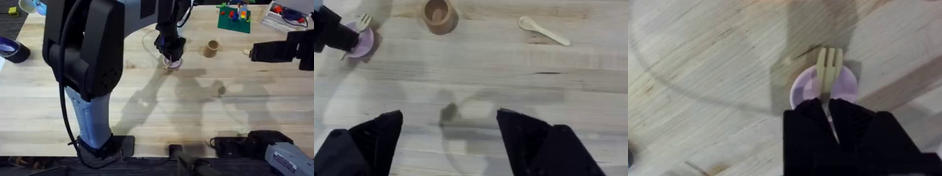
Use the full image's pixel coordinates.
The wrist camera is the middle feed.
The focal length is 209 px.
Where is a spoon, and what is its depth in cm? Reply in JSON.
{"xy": [543, 30], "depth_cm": 41.9}
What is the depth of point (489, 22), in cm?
43.2
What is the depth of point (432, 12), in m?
0.406
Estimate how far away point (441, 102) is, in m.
0.438
